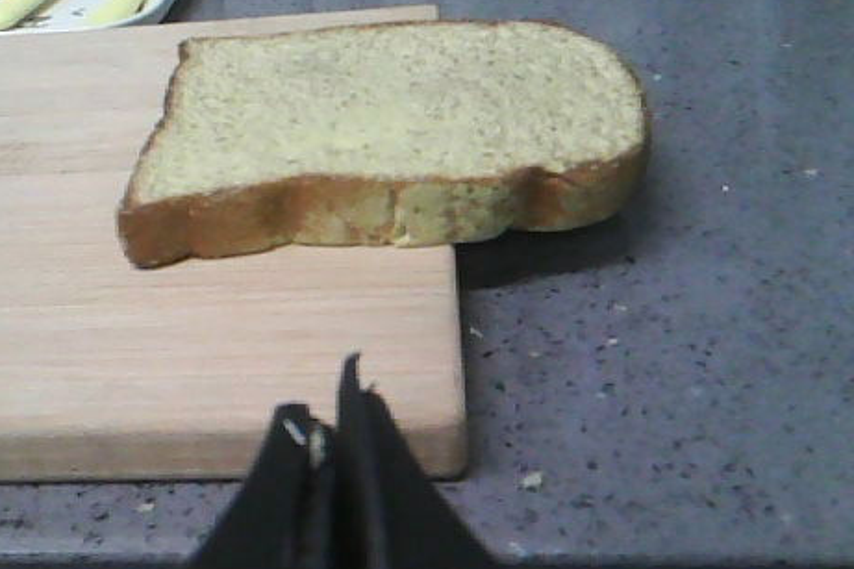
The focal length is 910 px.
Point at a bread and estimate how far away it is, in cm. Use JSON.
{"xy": [408, 134], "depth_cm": 25.0}
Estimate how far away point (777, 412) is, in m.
0.195
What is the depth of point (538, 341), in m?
0.222
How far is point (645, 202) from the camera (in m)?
0.269
